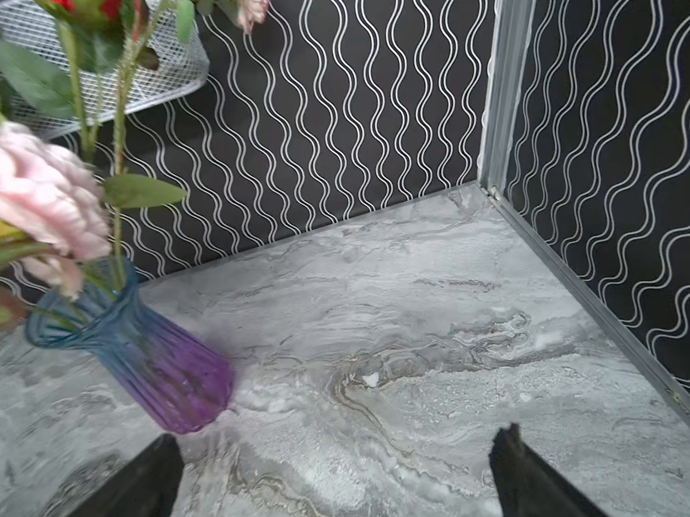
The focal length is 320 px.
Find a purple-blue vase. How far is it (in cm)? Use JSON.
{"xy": [172, 374], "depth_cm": 37.1}
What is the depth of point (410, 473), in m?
0.343
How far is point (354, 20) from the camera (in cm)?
45.6
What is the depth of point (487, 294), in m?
0.470
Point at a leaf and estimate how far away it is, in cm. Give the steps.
Pixel: (37, 79)
Endpoints: (18, 93), (40, 57)
Apparent span = √((40 − 18)² + (93 − 57)²) = 42 px
Actual span ≈ 2.4 cm
Distance = focal length × actual span ÷ apparent span = 320 × 2.4 ÷ 42 = 18.3 cm
